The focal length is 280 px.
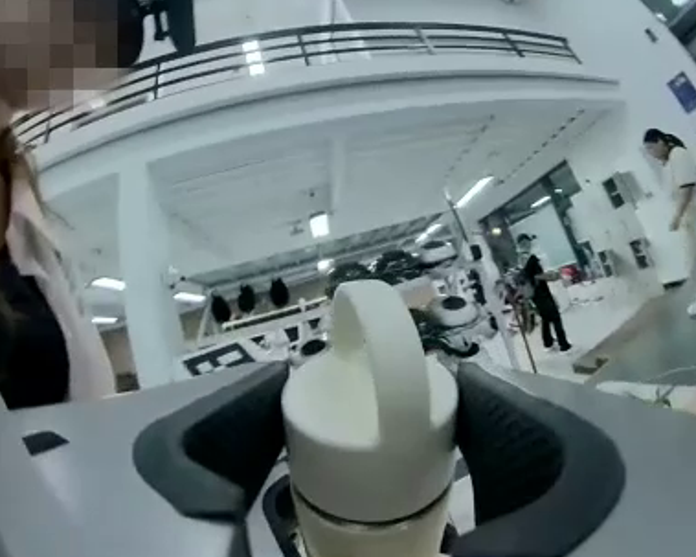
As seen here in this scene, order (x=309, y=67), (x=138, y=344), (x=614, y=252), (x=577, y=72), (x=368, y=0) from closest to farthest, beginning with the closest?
(x=138, y=344) < (x=309, y=67) < (x=577, y=72) < (x=368, y=0) < (x=614, y=252)

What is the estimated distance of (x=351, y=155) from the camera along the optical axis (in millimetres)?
2736

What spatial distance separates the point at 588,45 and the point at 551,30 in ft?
2.409

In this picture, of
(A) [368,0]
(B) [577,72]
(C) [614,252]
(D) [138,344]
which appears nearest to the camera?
(D) [138,344]

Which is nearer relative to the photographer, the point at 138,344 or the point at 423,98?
the point at 138,344

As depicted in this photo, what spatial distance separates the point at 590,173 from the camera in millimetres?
3198

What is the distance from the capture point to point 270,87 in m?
1.657

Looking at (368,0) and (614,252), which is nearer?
(368,0)

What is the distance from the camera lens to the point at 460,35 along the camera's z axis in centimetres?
226.4

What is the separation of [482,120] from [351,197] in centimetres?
198.4

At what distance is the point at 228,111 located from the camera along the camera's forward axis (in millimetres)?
1705

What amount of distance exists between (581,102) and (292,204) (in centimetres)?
382.8

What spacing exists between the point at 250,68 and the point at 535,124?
12.185 ft

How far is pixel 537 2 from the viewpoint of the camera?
2499mm

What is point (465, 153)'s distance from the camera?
335.0 centimetres

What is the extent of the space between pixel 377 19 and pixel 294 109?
2086mm

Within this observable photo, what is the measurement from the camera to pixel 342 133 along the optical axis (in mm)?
1970

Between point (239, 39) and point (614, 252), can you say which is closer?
point (239, 39)

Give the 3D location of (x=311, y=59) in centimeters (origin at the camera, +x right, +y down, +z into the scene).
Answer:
(-39.0, -202.1, 210.2)

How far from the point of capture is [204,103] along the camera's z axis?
1609mm

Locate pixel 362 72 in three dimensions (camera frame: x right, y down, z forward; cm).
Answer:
(8.7, -154.2, 173.3)

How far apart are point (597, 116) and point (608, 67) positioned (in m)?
0.750

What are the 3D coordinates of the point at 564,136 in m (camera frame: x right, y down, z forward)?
(3.506, -2.169, 3.310)
